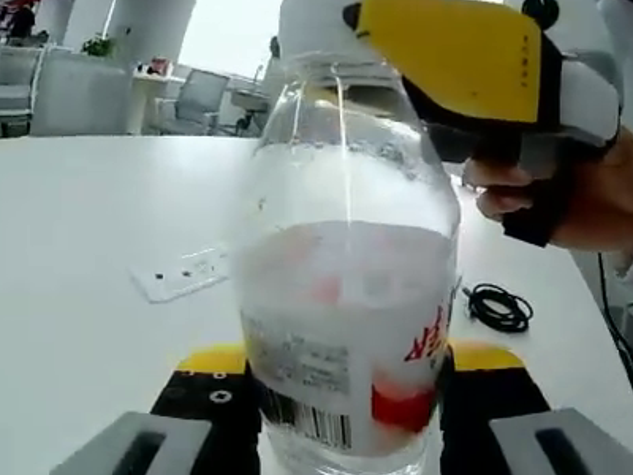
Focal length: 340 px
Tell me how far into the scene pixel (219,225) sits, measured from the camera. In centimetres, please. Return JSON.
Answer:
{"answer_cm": 48.7}
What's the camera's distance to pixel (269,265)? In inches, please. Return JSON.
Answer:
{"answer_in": 2.9}
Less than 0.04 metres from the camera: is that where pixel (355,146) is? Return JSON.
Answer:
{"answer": false}
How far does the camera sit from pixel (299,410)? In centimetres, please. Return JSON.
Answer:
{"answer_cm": 8.4}
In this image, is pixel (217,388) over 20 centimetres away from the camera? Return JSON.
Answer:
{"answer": false}
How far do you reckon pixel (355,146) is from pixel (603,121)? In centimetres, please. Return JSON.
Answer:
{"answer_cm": 8.1}
